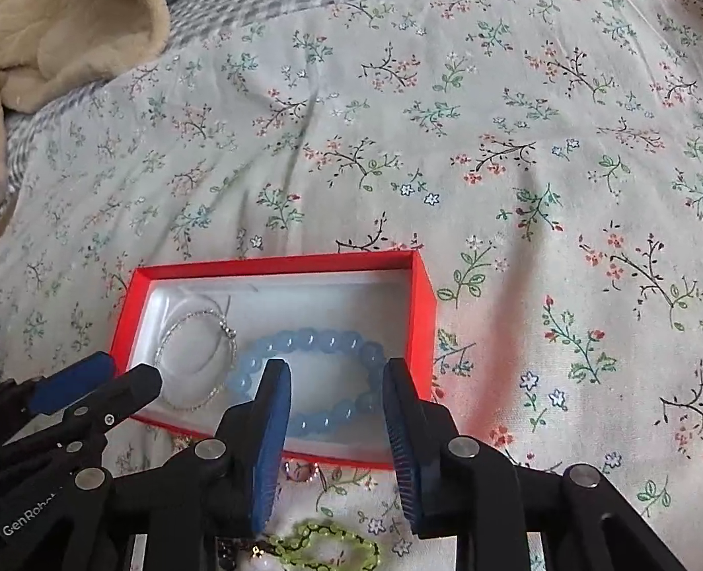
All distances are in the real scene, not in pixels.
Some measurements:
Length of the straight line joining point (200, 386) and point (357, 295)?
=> 10.0 cm.
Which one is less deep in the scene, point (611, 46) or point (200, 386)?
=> Point (200, 386).
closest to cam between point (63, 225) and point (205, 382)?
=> Point (205, 382).
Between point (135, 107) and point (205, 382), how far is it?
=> 40.6 cm.
